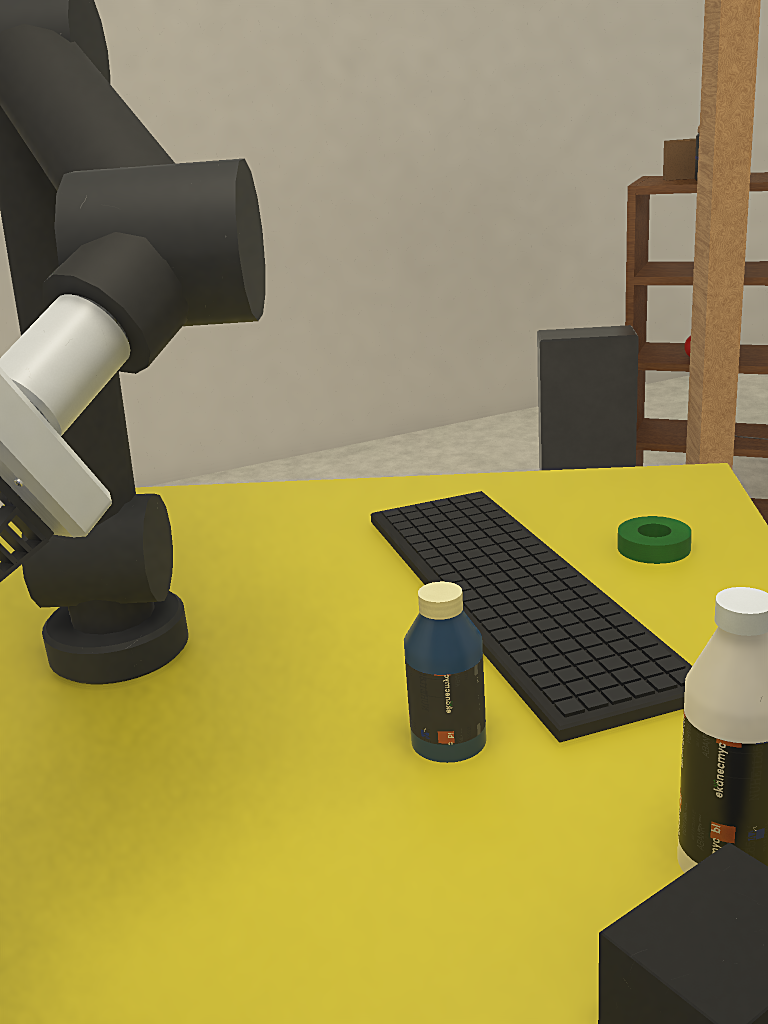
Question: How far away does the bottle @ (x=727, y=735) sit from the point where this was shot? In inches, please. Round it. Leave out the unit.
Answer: 22

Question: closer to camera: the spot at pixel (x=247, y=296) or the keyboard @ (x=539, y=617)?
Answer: spot at pixel (x=247, y=296)

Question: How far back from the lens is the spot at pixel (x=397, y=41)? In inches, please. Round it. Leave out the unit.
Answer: 136

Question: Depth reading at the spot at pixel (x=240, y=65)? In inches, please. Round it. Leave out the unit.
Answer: 129

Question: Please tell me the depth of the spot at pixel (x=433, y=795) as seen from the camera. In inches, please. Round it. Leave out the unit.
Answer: 27

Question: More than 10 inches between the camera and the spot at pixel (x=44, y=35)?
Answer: Yes.

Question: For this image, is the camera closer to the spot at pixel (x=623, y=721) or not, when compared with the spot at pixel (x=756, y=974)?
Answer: No.

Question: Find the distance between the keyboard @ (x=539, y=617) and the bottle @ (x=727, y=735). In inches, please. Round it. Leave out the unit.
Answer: 13

